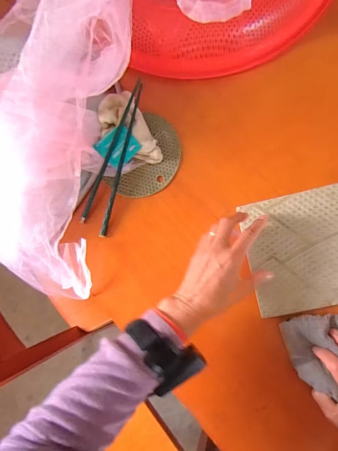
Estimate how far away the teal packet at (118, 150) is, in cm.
47.0
